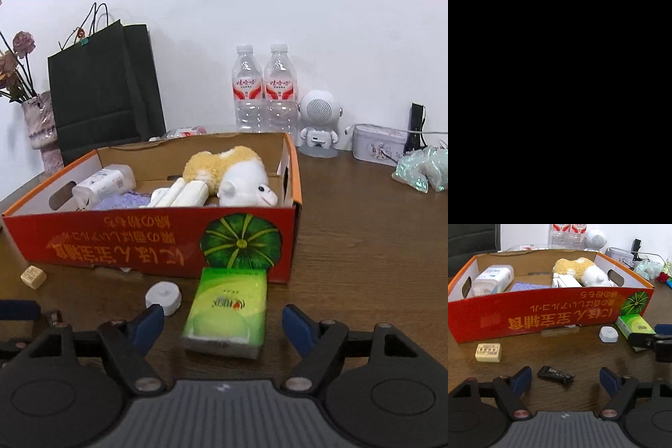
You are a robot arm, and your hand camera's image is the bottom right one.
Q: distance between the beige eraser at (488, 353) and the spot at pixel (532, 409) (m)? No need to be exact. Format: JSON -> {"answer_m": 0.08}
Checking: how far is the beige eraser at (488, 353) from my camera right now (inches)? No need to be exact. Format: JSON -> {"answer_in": 7}
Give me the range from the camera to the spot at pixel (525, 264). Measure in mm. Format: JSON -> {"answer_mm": 338}
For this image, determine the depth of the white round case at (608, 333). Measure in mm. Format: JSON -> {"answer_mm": 211}
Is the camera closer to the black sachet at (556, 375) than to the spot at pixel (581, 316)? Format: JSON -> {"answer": true}
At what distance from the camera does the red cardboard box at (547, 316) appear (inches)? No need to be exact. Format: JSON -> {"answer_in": 8}
